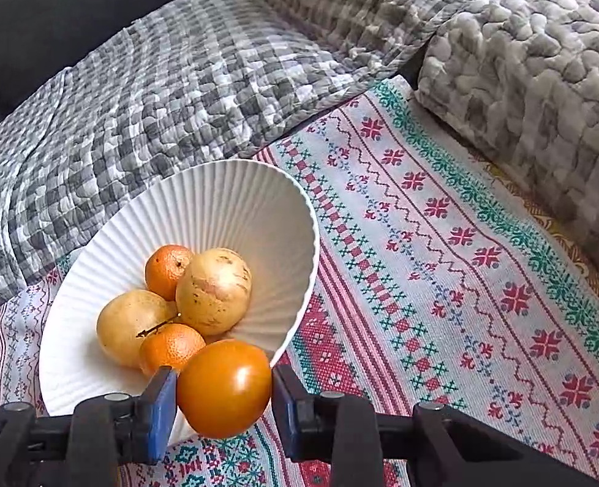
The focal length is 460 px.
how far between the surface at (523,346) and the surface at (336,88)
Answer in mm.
approximately 227 mm
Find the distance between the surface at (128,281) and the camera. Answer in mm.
approximately 318 mm
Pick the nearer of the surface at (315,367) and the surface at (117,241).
the surface at (315,367)
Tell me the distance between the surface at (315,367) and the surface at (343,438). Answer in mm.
approximately 146 mm
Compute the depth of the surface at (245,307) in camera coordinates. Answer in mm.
approximately 252 mm
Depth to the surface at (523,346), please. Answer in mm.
approximately 193 mm
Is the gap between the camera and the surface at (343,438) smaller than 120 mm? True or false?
true
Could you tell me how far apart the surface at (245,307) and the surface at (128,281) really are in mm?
approximately 116 mm
